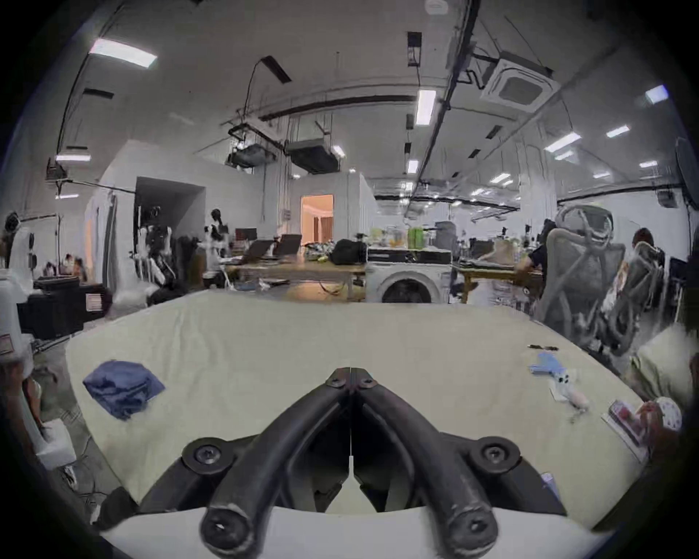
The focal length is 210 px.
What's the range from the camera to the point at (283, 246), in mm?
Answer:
1590 millimetres.
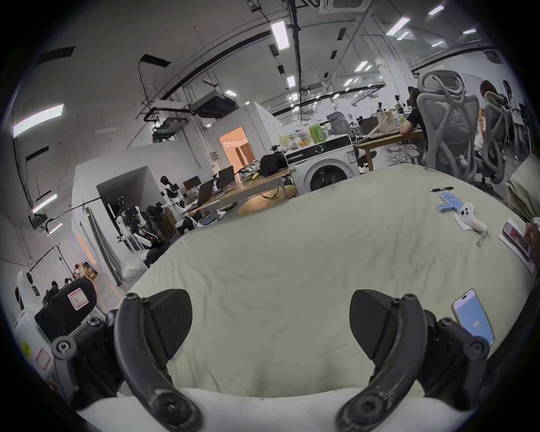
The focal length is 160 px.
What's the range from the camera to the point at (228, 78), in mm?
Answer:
5169 millimetres.
